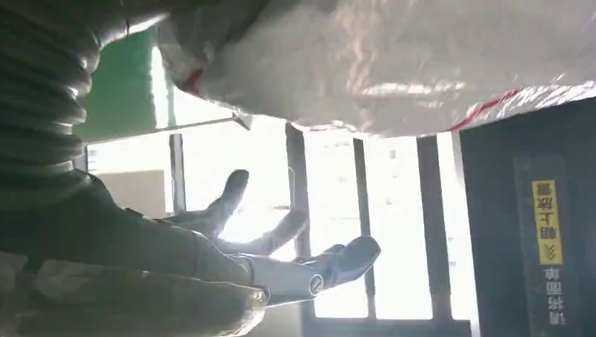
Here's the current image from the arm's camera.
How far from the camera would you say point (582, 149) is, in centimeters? around 35.9 cm
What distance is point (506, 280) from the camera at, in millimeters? around 375 mm
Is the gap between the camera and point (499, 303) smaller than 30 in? yes
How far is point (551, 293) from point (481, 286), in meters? around 0.073 m
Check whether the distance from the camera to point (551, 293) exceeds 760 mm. no
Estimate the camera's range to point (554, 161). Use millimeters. around 367 mm
